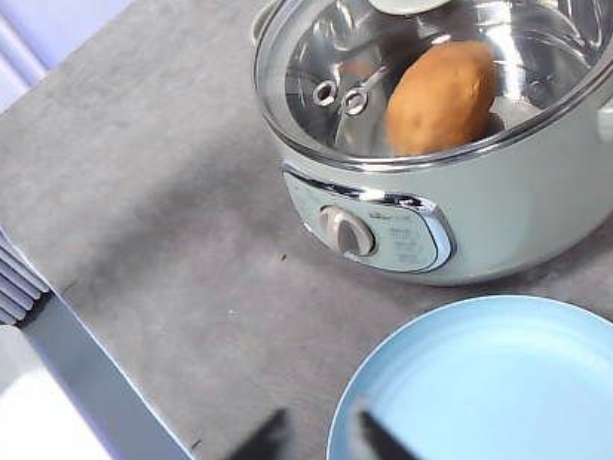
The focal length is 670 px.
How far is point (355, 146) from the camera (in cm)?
50.1
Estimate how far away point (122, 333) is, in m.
0.549
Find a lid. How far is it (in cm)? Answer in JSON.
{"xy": [555, 8], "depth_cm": 45.5}
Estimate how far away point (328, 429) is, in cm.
44.0
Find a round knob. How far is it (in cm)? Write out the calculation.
Location: (348, 235)
Opposite edges: (320, 220), (375, 248)
Apparent span = sqrt((375 - 320)^2 + (248 - 220)^2) = 62 px
True span: about 3.8 cm
Distance from the camera = focal length * true span / apparent span = 670 * 3.8 / 62 = 41.1 cm
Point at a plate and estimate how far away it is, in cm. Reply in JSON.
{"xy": [529, 402], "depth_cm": 39.8}
